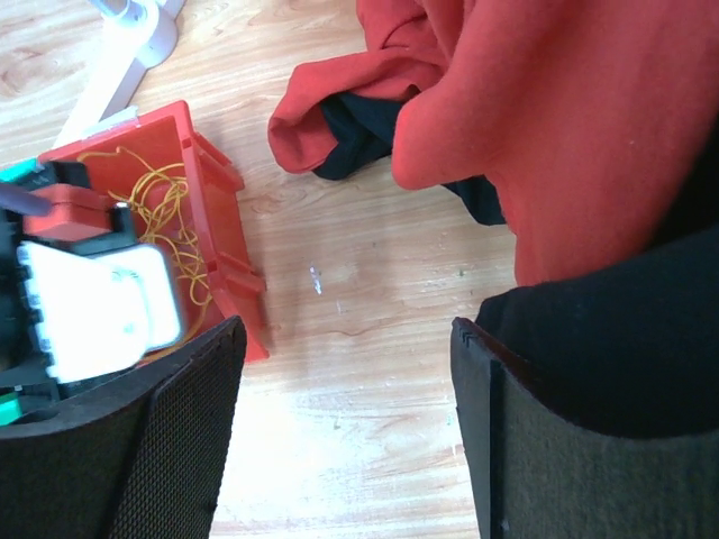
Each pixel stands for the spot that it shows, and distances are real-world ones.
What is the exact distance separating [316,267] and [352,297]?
36 mm

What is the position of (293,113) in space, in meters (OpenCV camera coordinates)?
(-0.042, -0.100, 0.310)

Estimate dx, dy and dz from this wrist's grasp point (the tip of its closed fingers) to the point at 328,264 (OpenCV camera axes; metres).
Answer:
(-0.020, -0.023, 0.214)

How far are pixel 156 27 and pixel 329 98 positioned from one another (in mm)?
215

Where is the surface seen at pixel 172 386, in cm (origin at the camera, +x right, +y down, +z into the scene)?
(-3.6, 2.2, 9.3)

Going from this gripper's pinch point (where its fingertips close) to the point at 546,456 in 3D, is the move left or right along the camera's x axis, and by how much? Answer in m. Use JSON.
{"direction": "right", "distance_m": 0.031}

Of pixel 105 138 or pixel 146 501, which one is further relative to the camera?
pixel 105 138

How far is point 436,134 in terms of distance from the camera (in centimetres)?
15.9

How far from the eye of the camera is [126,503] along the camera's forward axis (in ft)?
0.247

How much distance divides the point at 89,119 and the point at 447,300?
1.125 ft

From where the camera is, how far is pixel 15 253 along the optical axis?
0.220m

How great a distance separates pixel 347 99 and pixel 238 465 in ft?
0.867

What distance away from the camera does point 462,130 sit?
14.8cm

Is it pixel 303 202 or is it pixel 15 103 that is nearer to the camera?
pixel 303 202

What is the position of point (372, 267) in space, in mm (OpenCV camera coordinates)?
(10, -1, 355)

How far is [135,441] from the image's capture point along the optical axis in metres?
0.078

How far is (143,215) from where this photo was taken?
15.48 inches

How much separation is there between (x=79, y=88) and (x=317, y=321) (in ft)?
1.084

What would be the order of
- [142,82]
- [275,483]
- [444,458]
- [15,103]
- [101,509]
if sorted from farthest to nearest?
[15,103] → [142,82] → [275,483] → [444,458] → [101,509]

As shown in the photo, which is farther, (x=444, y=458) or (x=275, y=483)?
(x=275, y=483)

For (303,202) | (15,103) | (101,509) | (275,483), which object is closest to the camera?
(101,509)

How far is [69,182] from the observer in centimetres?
22.7

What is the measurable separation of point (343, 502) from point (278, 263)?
17.7cm

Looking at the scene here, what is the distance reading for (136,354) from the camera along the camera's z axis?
197 millimetres

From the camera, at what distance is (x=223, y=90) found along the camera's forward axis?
16.48 inches

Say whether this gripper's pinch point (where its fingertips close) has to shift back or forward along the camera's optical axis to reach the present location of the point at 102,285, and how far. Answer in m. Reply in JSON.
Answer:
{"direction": "forward", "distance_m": 0.047}

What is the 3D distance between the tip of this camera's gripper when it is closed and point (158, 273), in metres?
0.092
